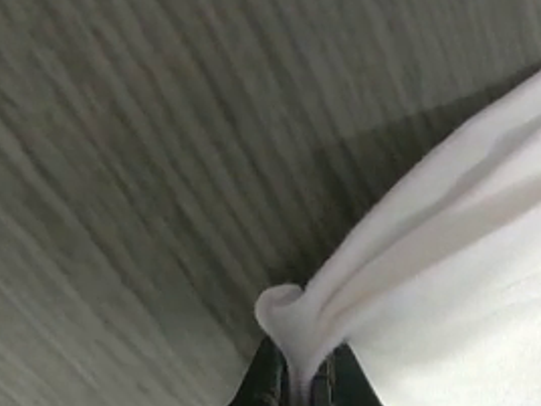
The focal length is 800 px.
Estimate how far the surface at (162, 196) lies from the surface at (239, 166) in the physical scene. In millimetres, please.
roughly 14 millimetres
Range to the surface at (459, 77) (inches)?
roughly 5.2 inches
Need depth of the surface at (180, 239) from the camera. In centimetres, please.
roughly 13.7 centimetres
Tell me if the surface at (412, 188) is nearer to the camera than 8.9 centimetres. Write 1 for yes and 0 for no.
0
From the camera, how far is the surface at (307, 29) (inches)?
roughly 4.9 inches
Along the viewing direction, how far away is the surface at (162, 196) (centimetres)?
roughly 13.2 centimetres
